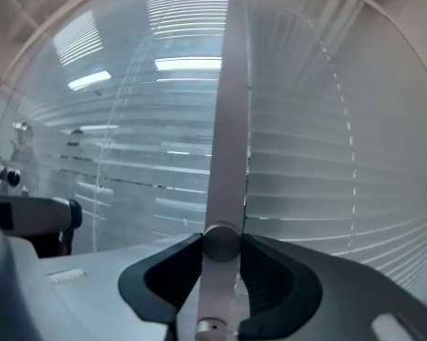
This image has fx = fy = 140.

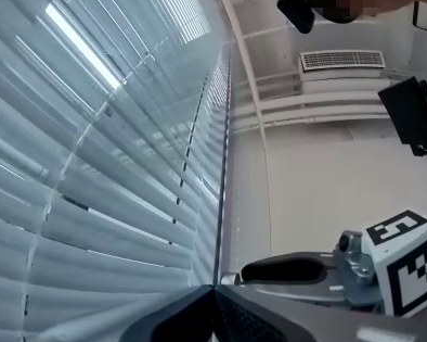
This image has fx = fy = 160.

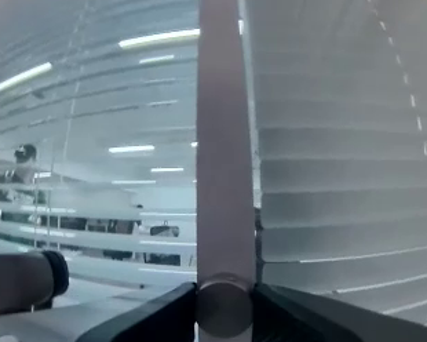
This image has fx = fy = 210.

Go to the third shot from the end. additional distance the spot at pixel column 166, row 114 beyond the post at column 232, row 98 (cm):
7.2
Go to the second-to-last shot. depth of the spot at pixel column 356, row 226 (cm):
131.0
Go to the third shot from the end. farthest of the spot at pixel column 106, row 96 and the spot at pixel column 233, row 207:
spot at pixel column 106, row 96
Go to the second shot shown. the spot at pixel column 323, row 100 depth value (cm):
162.5
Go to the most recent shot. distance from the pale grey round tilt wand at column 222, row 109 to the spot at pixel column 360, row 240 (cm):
14.3
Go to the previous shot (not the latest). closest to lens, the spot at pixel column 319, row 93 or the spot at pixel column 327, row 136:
spot at pixel column 319, row 93
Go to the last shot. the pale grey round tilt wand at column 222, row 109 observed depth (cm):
11.4
